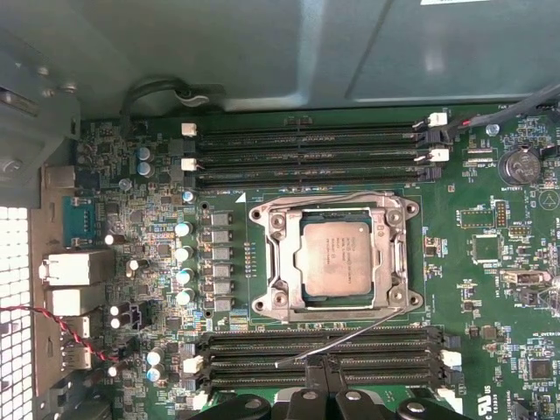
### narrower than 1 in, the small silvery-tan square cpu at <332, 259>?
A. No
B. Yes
A

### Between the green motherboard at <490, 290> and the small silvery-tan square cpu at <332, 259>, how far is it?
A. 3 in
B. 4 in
B

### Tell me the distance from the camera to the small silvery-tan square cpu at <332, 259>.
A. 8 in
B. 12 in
A

